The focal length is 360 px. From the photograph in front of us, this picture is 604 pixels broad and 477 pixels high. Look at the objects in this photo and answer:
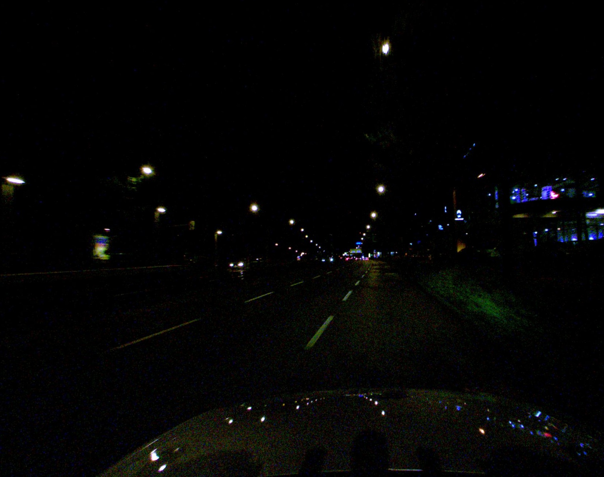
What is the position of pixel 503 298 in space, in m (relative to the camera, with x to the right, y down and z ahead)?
(4.30, 1.28, 7.02)

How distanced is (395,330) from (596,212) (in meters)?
46.1

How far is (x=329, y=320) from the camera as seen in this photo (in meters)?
8.33

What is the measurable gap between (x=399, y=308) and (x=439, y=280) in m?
3.90

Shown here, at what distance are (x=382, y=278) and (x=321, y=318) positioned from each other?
530 inches

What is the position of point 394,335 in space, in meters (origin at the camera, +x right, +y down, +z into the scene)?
(1.68, 1.75, 6.31)

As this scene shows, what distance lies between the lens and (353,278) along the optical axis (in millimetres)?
21555

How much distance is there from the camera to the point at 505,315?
18.9ft

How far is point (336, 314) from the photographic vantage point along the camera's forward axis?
9.00 metres

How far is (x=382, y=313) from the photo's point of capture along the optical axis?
8669 mm

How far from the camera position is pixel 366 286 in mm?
16279

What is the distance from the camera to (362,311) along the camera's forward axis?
9335 mm

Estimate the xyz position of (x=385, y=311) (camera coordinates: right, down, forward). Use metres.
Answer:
(2.17, 1.87, 9.05)

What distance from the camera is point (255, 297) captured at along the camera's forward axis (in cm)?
1308

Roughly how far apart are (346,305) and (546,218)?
45.5 m

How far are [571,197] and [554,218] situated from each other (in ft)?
34.7

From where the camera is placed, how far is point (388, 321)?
7803 mm
